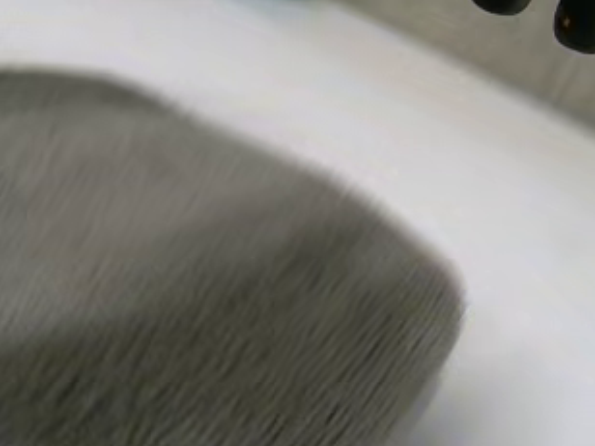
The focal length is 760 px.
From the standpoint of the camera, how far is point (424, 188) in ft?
1.377

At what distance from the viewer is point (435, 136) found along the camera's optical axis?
502 mm

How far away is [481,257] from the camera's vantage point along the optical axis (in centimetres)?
36.9

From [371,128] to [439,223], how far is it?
10.9 cm

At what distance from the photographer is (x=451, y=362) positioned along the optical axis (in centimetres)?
28.8

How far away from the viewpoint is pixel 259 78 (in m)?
0.489

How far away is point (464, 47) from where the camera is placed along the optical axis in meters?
0.707

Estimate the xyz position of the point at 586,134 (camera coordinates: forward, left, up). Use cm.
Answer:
(64.2, -24.0, 7.4)

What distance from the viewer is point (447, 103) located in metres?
0.582

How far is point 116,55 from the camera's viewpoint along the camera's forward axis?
443mm

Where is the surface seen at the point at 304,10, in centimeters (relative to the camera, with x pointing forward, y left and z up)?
(69.3, -0.6, 19.3)

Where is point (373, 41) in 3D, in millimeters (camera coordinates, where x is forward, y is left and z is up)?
(678, -67, 161)

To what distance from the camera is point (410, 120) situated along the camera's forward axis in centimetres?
51.4
